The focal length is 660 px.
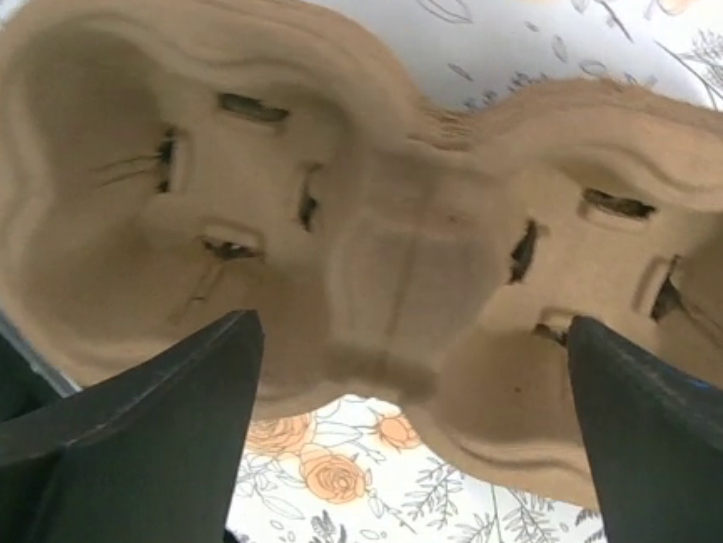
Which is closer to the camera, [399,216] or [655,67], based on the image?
[399,216]

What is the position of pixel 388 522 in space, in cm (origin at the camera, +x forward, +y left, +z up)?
(29.3, -1.2, -11.1)

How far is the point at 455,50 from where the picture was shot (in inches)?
8.06

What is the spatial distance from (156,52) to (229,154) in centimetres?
4.8

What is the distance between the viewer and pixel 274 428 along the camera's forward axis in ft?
0.919

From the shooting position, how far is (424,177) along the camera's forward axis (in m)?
0.148

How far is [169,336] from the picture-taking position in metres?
0.197

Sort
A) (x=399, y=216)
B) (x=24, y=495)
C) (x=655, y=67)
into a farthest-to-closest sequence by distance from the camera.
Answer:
(x=655, y=67) → (x=399, y=216) → (x=24, y=495)

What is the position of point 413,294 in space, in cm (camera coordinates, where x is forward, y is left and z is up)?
(15.9, -1.3, -0.6)

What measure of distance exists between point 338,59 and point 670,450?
0.099 metres

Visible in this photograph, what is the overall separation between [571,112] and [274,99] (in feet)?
0.251

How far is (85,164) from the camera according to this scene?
182mm

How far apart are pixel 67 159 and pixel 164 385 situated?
0.098 m

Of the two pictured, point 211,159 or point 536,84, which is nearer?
point 536,84

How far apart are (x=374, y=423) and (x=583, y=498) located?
4.33 inches

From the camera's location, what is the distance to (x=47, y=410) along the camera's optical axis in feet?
0.314

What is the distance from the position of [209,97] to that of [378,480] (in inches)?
6.96

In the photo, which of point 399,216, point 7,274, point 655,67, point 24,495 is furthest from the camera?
point 655,67

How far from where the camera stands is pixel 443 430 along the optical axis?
0.178 m

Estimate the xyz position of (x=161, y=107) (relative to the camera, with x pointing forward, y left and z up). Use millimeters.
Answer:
(187, 56, 46)

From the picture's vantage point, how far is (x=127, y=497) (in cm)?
9.0

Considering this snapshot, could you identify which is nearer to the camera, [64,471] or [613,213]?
[64,471]

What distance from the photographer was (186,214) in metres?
0.204
